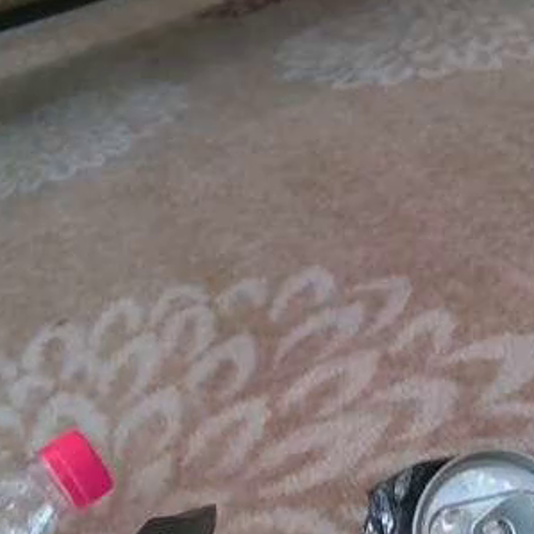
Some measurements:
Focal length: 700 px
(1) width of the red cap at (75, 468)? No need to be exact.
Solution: Around 2 cm across.
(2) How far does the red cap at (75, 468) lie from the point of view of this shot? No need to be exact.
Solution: Close to 28 cm.
